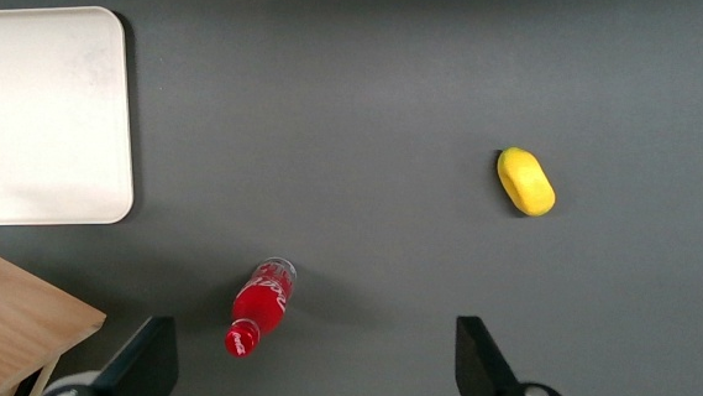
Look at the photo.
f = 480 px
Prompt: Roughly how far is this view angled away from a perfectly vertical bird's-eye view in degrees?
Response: 9 degrees.

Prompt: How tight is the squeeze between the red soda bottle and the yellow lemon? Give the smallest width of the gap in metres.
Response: 0.27 m.

